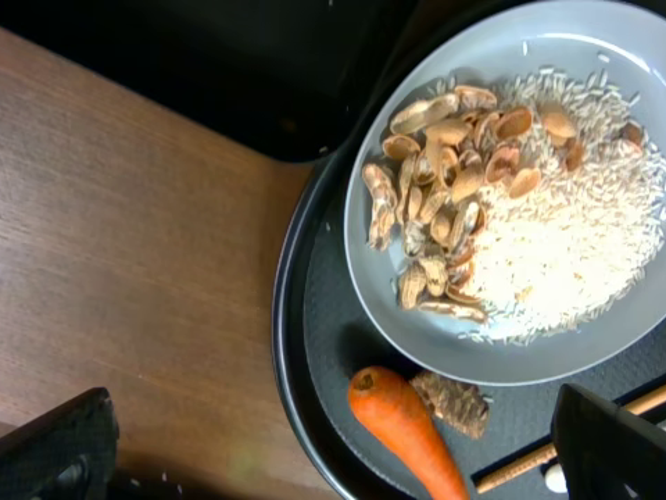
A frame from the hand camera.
**Is it true that the pale grey plate at <548, 34> is anywhere but the left half of the image?**
yes

**Suppose the image is mirrored across its vertical midline. Is the pale grey plate at <548, 34> then right or left of centre?**
left

